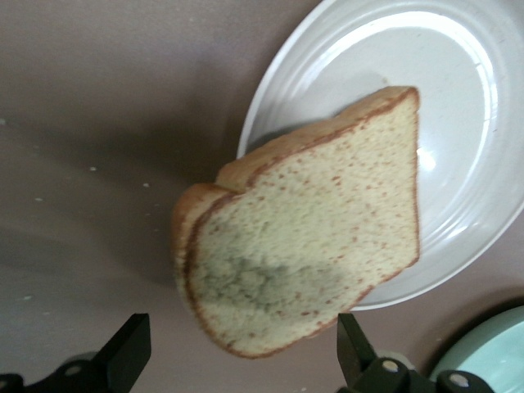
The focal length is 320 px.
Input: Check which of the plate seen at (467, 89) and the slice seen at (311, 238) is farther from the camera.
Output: Of the plate seen at (467, 89) and the slice seen at (311, 238), the one sitting further away is the plate.
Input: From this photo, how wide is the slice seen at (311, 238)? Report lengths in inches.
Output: The slice seen at (311, 238) is approximately 5.0 inches in width.
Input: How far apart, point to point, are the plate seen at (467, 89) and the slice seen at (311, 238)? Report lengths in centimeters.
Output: The Euclidean distance from the plate seen at (467, 89) to the slice seen at (311, 238) measures 12.8 centimeters.
